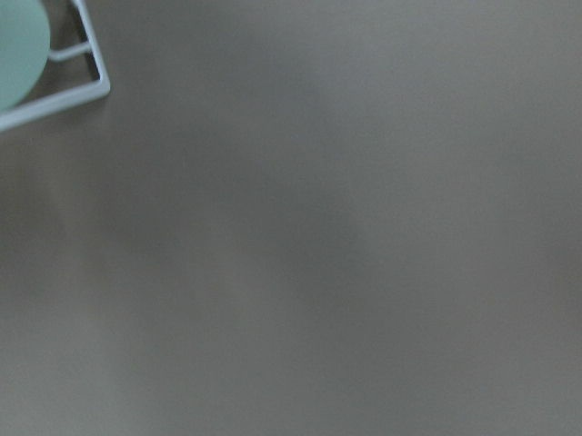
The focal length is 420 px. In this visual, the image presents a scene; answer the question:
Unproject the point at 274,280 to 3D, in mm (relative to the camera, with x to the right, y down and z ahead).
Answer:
(-12, 40, 285)

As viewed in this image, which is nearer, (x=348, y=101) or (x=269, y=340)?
(x=269, y=340)

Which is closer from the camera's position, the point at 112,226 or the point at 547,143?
the point at 112,226

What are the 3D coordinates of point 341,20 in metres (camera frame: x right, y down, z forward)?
(0.037, -0.147, 0.310)

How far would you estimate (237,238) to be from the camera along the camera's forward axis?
0.941ft

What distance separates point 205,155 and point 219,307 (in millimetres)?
104

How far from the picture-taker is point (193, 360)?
276 millimetres

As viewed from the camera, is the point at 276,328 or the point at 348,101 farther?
the point at 348,101

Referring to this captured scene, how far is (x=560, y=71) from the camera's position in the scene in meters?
0.314

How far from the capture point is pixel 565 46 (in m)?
0.317

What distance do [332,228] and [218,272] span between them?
0.271ft

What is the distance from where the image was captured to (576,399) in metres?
0.285

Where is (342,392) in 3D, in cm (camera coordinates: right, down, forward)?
(3.3, 11.4, 27.8)

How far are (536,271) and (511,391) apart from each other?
0.084 m

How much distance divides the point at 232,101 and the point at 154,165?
0.232 feet

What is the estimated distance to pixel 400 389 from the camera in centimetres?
28.1

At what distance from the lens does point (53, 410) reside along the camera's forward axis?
26.8 centimetres

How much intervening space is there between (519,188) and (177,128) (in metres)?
0.246

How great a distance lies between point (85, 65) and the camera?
0.294 metres

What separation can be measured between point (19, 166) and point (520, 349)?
362 millimetres

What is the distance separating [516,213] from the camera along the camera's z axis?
11.78 inches
